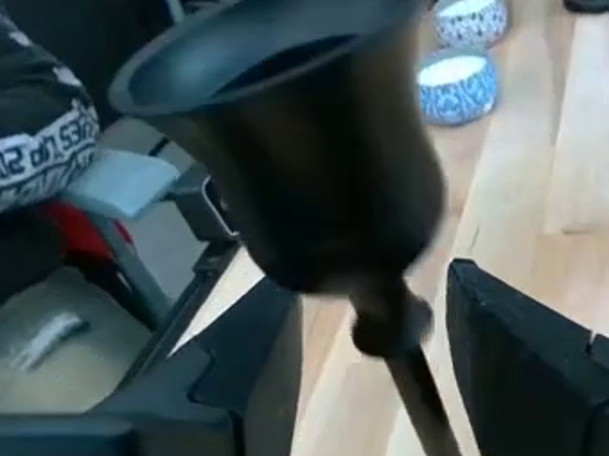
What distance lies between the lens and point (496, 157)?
367 mm

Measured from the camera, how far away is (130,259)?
942mm

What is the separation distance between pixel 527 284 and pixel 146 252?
2.732ft

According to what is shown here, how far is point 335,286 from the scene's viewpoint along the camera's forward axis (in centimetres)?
6.3

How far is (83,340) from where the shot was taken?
0.692 metres

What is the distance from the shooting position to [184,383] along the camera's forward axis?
6.5cm

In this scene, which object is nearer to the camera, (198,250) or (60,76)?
(198,250)

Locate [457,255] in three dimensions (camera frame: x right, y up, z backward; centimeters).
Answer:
(8.3, -1.5, -31.5)

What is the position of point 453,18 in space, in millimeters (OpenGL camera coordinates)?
(126, 177, -479)

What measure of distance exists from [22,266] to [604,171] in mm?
699

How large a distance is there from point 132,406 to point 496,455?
5.4 centimetres

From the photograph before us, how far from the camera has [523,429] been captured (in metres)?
0.076

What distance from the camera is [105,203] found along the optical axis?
71.3 centimetres

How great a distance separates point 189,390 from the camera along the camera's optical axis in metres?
0.063

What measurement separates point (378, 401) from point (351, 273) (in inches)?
8.65

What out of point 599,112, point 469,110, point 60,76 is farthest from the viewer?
point 60,76

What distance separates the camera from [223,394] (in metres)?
0.063

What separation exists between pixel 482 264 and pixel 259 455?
0.256 m

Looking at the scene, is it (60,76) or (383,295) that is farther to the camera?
(60,76)

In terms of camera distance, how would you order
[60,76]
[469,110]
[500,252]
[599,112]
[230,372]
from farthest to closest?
[60,76], [469,110], [599,112], [500,252], [230,372]

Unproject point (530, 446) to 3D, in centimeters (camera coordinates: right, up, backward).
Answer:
(2.9, -2.8, -7.5)

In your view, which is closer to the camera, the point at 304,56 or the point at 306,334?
the point at 304,56

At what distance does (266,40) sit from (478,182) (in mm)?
306
